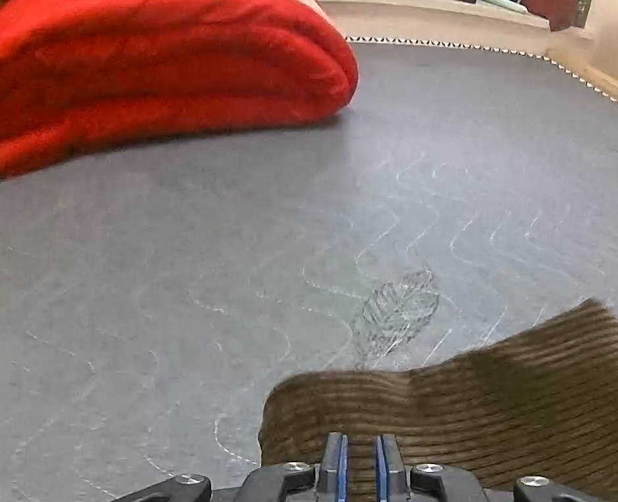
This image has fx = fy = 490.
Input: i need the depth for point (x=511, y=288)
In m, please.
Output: around 0.400 m
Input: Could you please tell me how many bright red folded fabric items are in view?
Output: Just one.
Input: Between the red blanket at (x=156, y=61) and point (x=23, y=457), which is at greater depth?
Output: the red blanket at (x=156, y=61)
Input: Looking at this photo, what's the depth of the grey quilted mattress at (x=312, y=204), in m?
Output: around 0.496 m
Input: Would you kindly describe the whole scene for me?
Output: The photo looks across a wide grey surface marked with pale wavy lines and a leaf-like pattern. A thick red folded fabric lies at the upper left, and a brown ribbed cloth lies at the lower right. The dark jaws of a gripper are visible along the bottom edge.
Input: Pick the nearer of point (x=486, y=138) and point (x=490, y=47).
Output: point (x=486, y=138)
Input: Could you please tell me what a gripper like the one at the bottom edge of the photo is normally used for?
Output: It is normally used for grasping and holding objects so they can be picked up or moved.
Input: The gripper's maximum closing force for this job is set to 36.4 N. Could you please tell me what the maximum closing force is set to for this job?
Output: The maximum closing force is set to 36.4 N.
